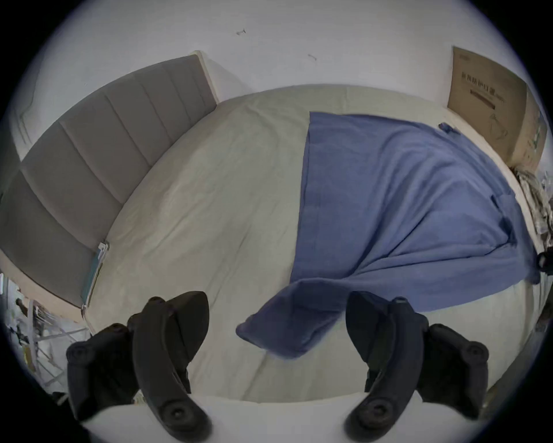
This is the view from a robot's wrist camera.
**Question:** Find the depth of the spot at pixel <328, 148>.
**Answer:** About 26.8 cm from the camera.

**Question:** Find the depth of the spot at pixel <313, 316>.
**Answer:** About 13.0 cm from the camera.

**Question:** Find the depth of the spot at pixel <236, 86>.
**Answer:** About 72.0 cm from the camera.

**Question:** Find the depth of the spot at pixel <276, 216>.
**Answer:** About 20.6 cm from the camera.

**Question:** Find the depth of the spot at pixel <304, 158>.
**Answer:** About 26.3 cm from the camera.

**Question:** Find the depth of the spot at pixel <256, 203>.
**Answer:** About 22.4 cm from the camera.

